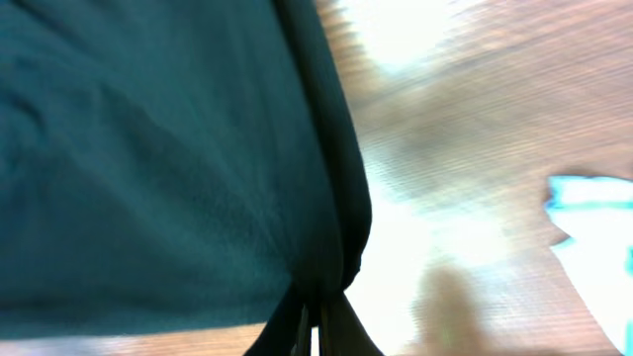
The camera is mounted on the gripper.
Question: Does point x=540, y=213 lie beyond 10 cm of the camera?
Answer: yes

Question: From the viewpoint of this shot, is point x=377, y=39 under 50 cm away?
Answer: yes

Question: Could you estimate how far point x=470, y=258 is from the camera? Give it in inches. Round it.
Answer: Its depth is about 11 in.

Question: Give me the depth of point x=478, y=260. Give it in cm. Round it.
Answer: 28 cm, roughly.

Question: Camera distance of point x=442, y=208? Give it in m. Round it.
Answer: That's 0.27 m.

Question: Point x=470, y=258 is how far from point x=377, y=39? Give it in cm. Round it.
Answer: About 20 cm.

